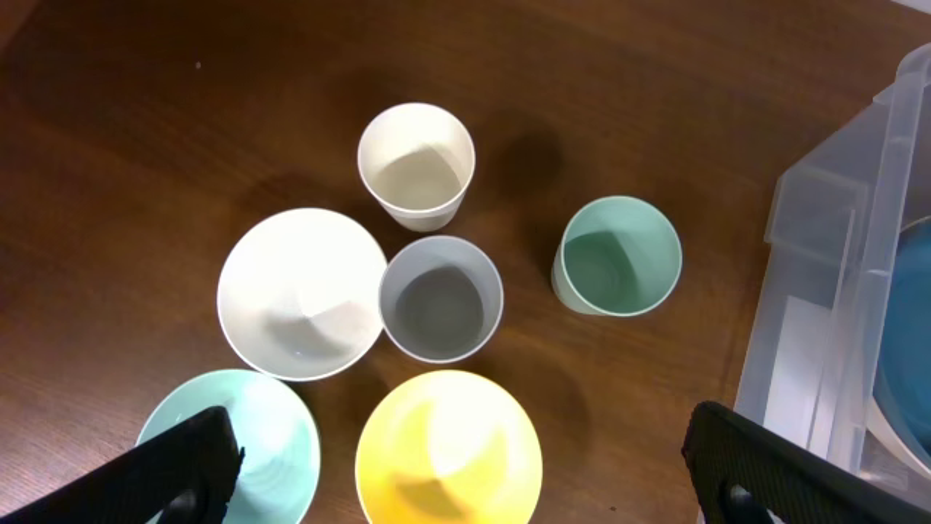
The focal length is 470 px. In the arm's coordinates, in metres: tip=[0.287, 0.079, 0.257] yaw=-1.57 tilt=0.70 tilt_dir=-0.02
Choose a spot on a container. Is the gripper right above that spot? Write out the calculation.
Container: at (854, 189)
Where the gripper would land: (458, 395)
Gap right in the picture ≈ 0.237 m
Gap up in the picture ≈ 0.124 m
Picture right, in the arm's axes = (cos(yaw), sin(yaw)) = (cos(-1.57), sin(-1.57)) = (0.001, -1.000)
Picture up, in the arm's axes = (-sin(yaw), cos(yaw)) = (1.000, 0.001)
Move = gap right × picture right + gap up × picture up = 0.237 × (0.001, -1.000) + 0.124 × (1.000, 0.001) = (0.124, -0.237) m
New position = tip + move = (0.287, 0.079) + (0.124, -0.237) = (0.411, -0.158) m
Length of the move = √(0.124² + (-0.237)²) = 0.267 m
Lined up (within 0.02 m)? 0.267 ≥ 0.02, so no
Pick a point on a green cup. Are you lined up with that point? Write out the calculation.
Green cup: at (618, 255)
Where the gripper would land: (458, 395)
Gap right in the picture ≈ 0.124 m
Gap up in the picture ≈ 0.107 m
Picture right, in the arm's axes = (cos(yaw), sin(yaw)) = (cos(-1.57), sin(-1.57)) = (0.001, -1.000)
Picture up, in the arm's axes = (-sin(yaw), cos(yaw)) = (1.000, 0.001)
Move = gap right × picture right + gap up × picture up = 0.124 × (0.001, -1.000) + 0.107 × (1.000, 0.001) = (0.107, -0.124) m
New position = tip + move = (0.287, 0.079) + (0.107, -0.124) = (0.394, -0.045) m
Length of the move = √(0.107² + (-0.124)²) = 0.164 m
Lined up (within 0.02 m)? 0.164 ≥ 0.02, so no
